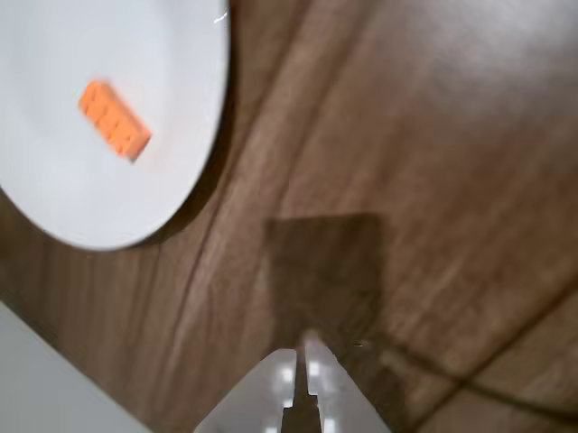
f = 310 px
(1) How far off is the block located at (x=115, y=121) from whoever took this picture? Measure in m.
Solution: approx. 0.163m
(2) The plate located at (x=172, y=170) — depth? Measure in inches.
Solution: approx. 6.2in
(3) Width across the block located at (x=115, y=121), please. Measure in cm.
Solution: approx. 2.2cm
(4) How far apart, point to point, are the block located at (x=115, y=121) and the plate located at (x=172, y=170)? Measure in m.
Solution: approx. 0.041m
